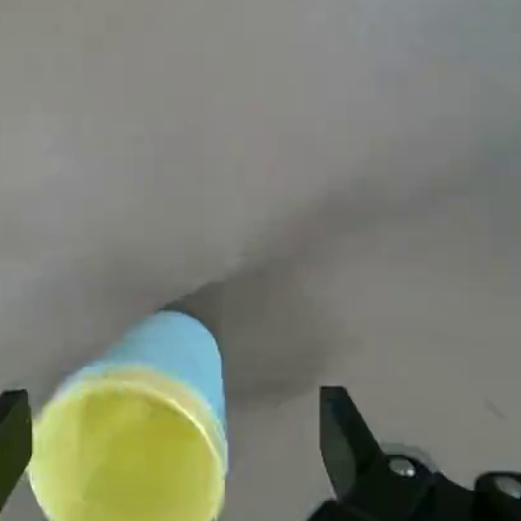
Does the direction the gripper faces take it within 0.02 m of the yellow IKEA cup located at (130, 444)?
Nope
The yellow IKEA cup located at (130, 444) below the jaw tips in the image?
Yep
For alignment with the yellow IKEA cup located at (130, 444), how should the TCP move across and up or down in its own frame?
Left 0.020 m; down 0.033 m
